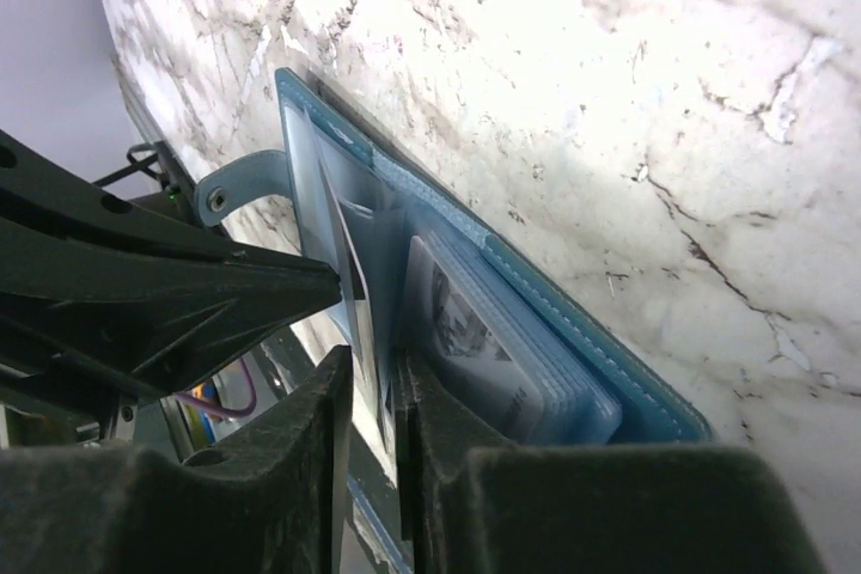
Query: gripper to the wallet near (565, 391): go left or go right?
Result: right
Query: Estimate the distance between the camera and the wallet near (565, 391).
Result: 9.9 cm
